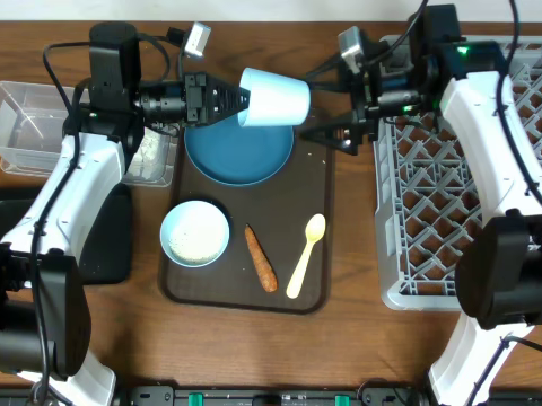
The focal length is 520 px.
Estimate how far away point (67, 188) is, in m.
0.517
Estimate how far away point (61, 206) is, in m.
0.498
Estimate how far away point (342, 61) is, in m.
0.705
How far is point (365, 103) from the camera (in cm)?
64.0
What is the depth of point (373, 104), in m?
0.636
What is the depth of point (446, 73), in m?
0.567
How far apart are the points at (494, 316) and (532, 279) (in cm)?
5.1
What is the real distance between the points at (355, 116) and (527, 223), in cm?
23.4
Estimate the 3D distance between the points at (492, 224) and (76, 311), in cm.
38.5
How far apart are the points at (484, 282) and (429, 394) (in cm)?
28.0
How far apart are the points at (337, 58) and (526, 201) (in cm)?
33.1
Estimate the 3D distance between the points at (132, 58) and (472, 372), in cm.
54.8
